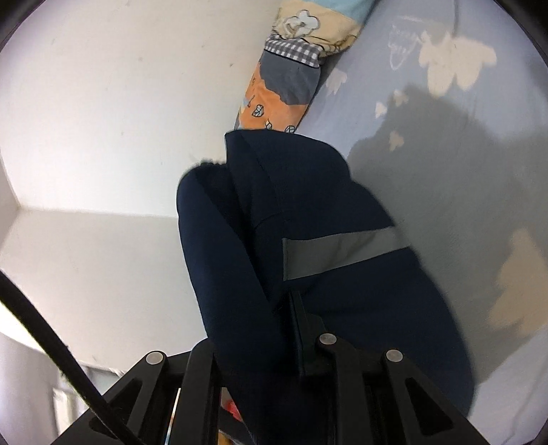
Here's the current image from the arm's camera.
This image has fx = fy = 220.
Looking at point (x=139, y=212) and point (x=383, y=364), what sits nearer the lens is point (x=383, y=364).
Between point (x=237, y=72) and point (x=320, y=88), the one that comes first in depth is point (x=320, y=88).
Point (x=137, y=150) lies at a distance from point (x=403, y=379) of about 145 centimeters.
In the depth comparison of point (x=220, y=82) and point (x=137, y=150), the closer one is point (x=220, y=82).
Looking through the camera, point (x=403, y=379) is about 5 centimeters away.
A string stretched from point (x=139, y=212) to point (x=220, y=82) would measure 112 centimeters.
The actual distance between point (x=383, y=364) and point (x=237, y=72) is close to 120 centimeters.
